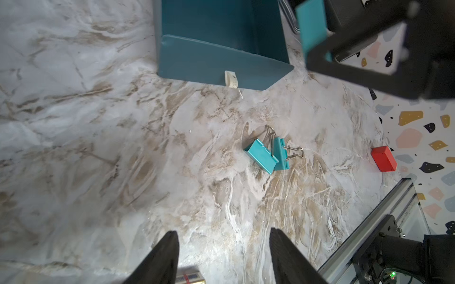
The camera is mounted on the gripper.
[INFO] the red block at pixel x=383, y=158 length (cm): 7
